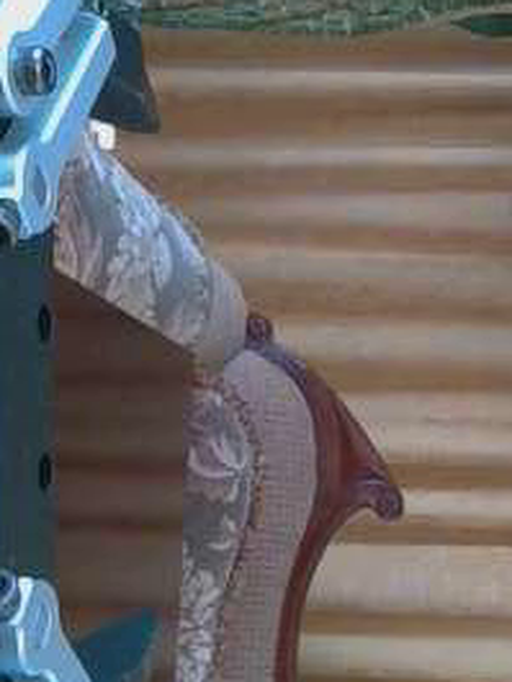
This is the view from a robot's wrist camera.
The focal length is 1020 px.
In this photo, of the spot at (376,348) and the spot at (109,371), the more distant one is the spot at (376,348).
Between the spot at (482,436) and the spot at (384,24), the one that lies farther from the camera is the spot at (482,436).
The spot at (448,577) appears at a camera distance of 230 centimetres.
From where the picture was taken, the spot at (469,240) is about 244 centimetres away.
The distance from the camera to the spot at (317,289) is 251 centimetres.
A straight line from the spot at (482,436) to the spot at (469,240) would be 48 centimetres long.
